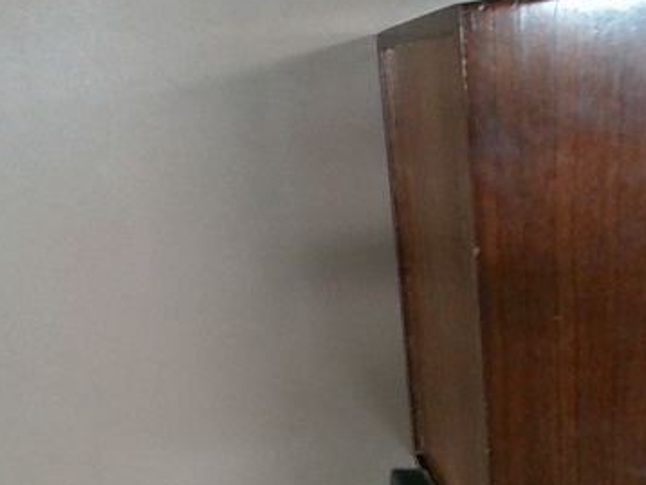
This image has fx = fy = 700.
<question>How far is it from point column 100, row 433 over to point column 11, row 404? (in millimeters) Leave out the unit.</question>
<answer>79</answer>
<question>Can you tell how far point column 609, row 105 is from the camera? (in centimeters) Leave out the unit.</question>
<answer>33.7</answer>
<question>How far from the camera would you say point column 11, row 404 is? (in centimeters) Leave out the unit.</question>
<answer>56.4</answer>
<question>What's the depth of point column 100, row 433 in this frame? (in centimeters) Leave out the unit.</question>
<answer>57.7</answer>
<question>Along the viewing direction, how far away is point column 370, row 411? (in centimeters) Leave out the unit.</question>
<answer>59.5</answer>
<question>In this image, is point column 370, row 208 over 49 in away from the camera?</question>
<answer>no</answer>
